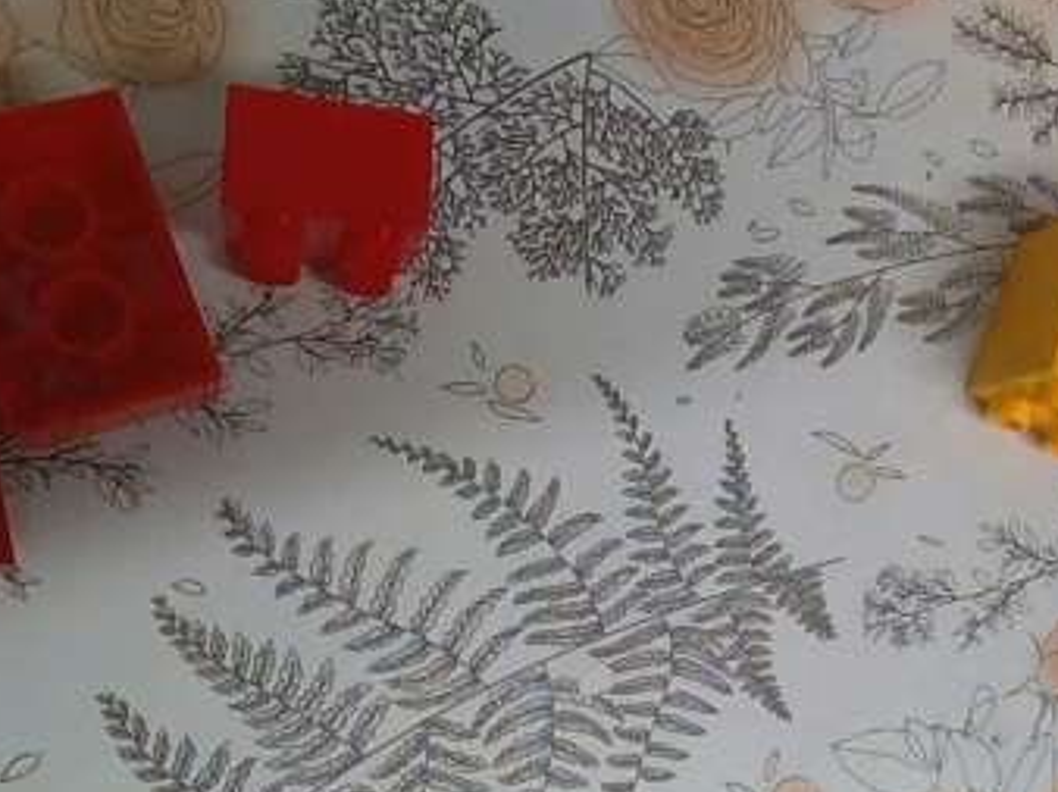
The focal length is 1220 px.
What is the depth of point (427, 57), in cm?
22.8
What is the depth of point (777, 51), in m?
0.254
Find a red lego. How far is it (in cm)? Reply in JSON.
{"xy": [45, 211], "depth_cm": 18.5}
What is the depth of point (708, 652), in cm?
24.3
